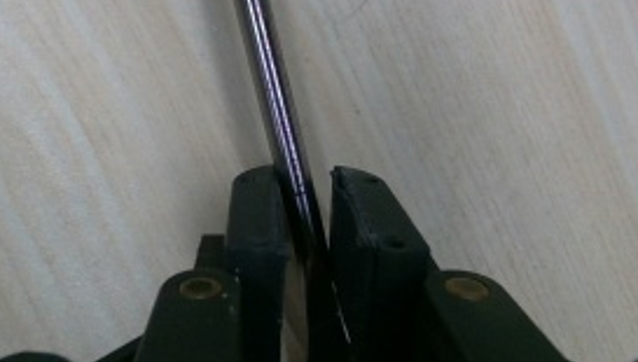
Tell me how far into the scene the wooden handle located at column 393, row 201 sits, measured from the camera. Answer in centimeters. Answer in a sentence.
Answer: This image doesn't seem to have a wooden handle in it.
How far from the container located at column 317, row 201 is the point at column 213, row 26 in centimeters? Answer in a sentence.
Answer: No container in view, so I can't say.
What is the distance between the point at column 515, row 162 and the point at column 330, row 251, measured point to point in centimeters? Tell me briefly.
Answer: Around 6.0 centimeters.
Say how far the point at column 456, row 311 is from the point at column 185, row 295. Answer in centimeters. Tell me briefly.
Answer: Just about 3.7 centimeters.
